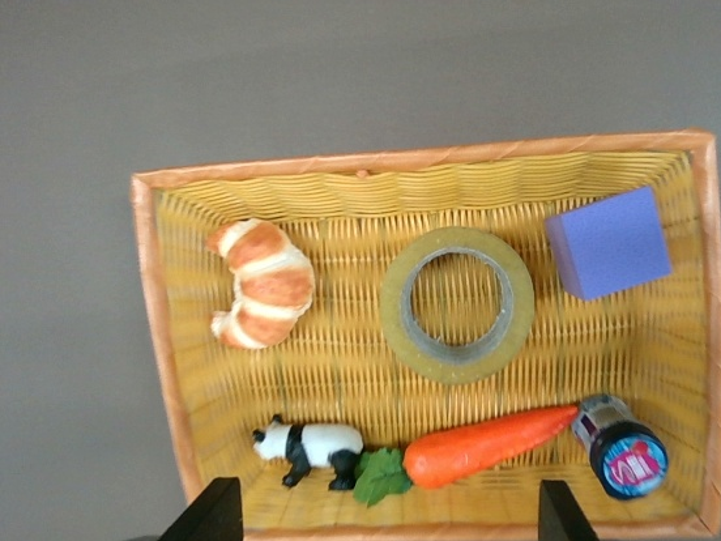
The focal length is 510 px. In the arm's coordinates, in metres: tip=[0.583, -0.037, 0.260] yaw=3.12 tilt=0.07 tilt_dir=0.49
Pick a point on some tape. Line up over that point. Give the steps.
Tape: at (446, 363)
Spot straight below the gripper: (424, 369)
Gap right in the image ≈ 0.016 m
Gap up in the image ≈ 0.004 m
Image right, in the arm's axes = (cos(yaw), sin(yaw)) = (cos(3.12), sin(3.12)) = (-1.000, 0.022)
Image up, in the arm's axes = (-sin(yaw), cos(yaw)) = (-0.022, -1.000)
Move = gap right · image right + gap up · image up = 0.016 · (-1.000, 0.022) + 0.004 · (-0.022, -1.000) = (-0.016, -0.004) m
New position = tip + move = (0.583, -0.037) + (-0.016, -0.004) = (0.567, -0.041) m
Length of the move = √((-0.016)² + (-0.004)²) = 0.016 m
Lined up to begin with (within 0.02 m)? 0.016 < 0.02, so yes
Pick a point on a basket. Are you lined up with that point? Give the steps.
Basket: at (645, 344)
Spot straight below the gripper: (424, 369)
Gap right in the image ≈ 0.173 m
Gap up in the image ≈ 0.011 m
Image right, in the arm's axes = (cos(yaw), sin(yaw)) = (cos(3.12), sin(3.12)) = (-1.000, 0.022)
Image up, in the arm's axes = (-sin(yaw), cos(yaw)) = (-0.022, -1.000)
Move = gap right · image right + gap up · image up = 0.173 · (-1.000, 0.022) + 0.011 · (-0.022, -1.000) = (-0.173, -0.007) m
New position = tip + move = (0.583, -0.037) + (-0.173, -0.007) = (0.410, -0.044) m
Length of the move = √((-0.173)² + (-0.007)²) = 0.173 m
Lined up (within 0.02 m)? 0.173 ≥ 0.02, so no
